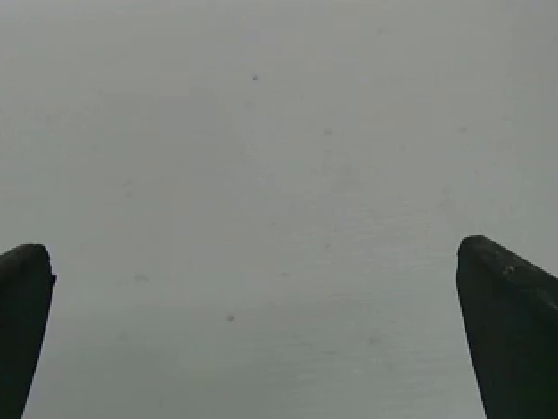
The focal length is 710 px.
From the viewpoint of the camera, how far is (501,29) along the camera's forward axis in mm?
410

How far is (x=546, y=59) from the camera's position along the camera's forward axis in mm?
390

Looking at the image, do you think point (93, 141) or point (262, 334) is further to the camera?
point (93, 141)

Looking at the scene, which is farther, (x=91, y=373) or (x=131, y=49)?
(x=131, y=49)

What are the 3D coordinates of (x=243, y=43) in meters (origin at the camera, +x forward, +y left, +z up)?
(0.417, 0.021, 0.099)

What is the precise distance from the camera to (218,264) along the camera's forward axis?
318 mm

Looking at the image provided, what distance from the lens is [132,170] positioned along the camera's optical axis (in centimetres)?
35.8

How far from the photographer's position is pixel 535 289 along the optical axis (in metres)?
0.110

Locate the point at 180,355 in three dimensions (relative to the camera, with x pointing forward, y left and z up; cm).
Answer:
(29.1, 4.0, -5.9)

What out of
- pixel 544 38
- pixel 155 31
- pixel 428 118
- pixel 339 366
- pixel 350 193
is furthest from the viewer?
pixel 155 31

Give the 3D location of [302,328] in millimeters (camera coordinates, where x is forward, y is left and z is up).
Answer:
(294, -10, -49)

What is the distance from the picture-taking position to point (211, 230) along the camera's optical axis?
33.0 cm

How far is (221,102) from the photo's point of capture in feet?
1.266

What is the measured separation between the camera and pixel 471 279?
0.461ft

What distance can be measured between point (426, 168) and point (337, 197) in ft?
0.154

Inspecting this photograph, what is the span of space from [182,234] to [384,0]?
20.9 centimetres

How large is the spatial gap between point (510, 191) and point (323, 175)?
8.9cm

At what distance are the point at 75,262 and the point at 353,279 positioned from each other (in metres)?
0.127

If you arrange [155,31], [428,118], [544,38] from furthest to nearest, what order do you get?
[155,31] > [544,38] > [428,118]

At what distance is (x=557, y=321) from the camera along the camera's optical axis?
0.320ft

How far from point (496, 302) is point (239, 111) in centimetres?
27.2

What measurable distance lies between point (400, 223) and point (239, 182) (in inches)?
3.17
